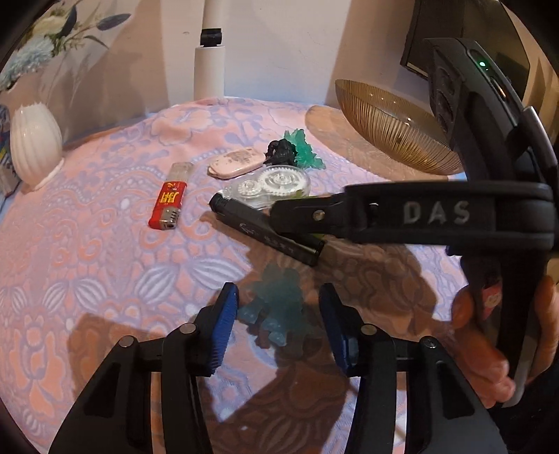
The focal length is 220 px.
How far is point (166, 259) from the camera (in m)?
0.129
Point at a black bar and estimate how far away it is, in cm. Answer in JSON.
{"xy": [266, 234], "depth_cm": 13.5}
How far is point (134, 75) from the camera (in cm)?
23.8
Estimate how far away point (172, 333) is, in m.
0.071
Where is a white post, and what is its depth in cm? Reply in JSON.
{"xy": [210, 70], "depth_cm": 23.2}
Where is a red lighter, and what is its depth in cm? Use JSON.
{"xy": [169, 203], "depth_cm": 14.9}
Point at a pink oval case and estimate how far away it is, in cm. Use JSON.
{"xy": [236, 162], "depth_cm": 18.9}
